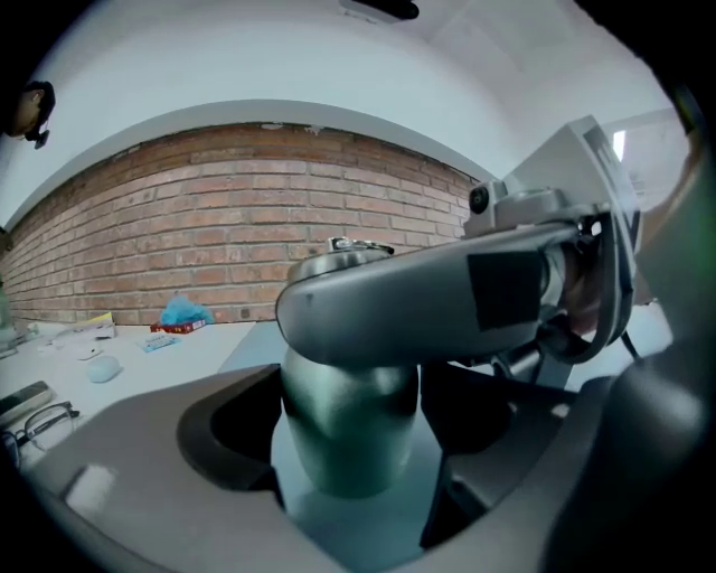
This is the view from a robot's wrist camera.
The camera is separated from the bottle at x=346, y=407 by 0.08 metres.
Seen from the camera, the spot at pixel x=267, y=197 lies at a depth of 0.45 metres.
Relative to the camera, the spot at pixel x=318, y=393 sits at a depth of 0.08 metres.
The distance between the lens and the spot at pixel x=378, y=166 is 0.57 metres.
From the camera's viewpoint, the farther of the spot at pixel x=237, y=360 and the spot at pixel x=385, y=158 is the spot at pixel x=385, y=158.
